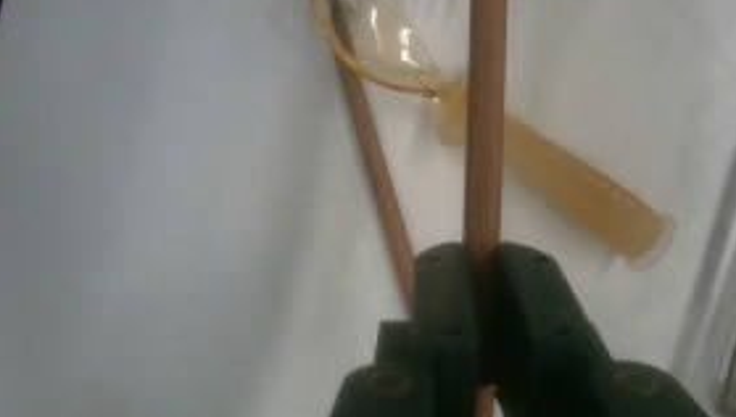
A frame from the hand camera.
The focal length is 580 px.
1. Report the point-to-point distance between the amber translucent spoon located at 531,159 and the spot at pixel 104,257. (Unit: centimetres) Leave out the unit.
12.3
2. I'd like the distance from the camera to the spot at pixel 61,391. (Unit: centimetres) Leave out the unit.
15.9
